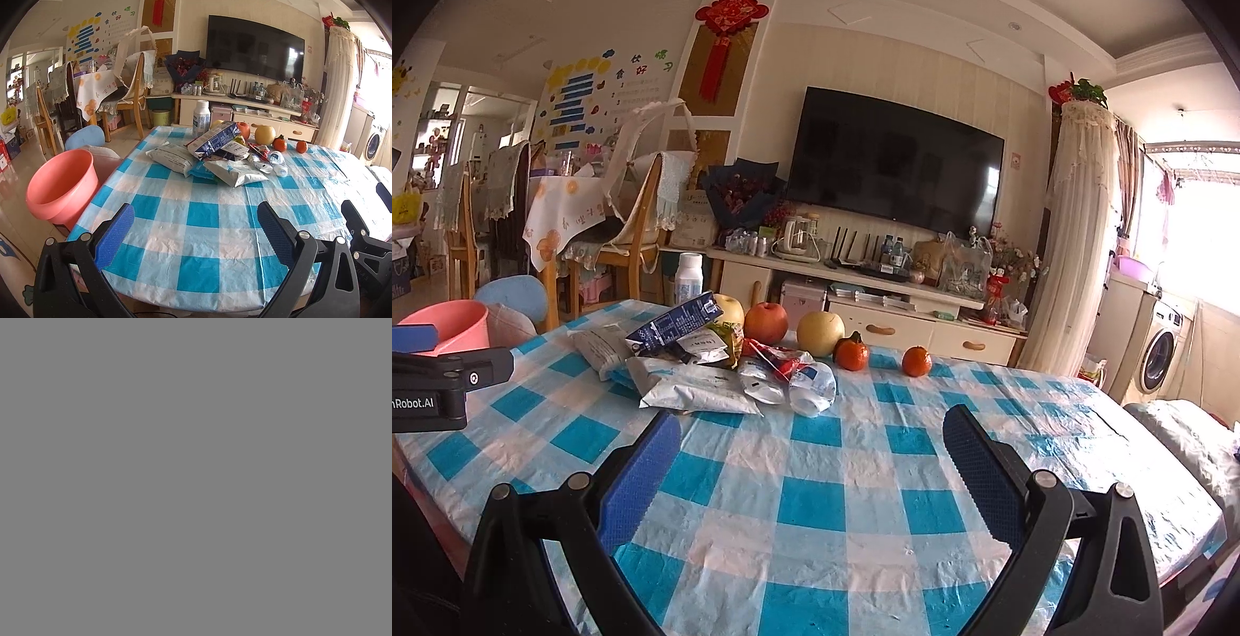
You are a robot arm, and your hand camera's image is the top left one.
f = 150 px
Give the depth of pixel (178, 84) relative to the camera. Tell me briefly.
Estimated at 1.43 m.
In the actual world, pixel (284, 118) is how far from pixel (286, 78)? Tell me briefly.
Approximately 0.54 m.
How big is the depth gap between pixel (284, 118) and pixel (188, 266)? Tell me briefly.
That's about 1.28 m.
Compare the depth of pixel (286, 78) and pixel (80, 122). Which is farther? Tell me briefly.
Pixel (286, 78) is further.
closer one? pixel (252, 237) / pixel (180, 38)
Tell me briefly.
Pretty sure it's pixel (252, 237).
